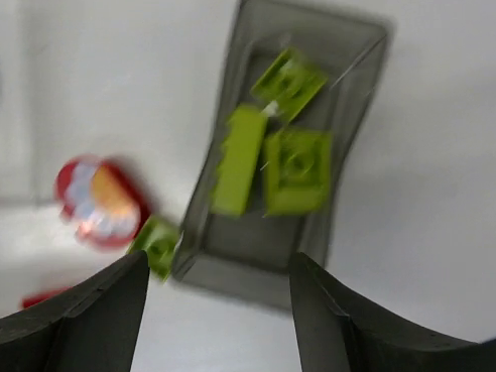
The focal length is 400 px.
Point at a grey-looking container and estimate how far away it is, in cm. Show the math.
Position in the image: (236, 258)
Endpoints: (244, 299), (318, 6)
Size in pixels = √((318 - 244)² + (299 - 6)²) = 302 px
Actual size ≈ 20.2 cm
Distance = focal length × actual size / size in pixels = 400 × 20.2 / 302 = 26.8 cm
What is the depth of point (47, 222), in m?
0.279
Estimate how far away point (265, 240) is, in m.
0.272
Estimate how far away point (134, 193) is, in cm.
26.1
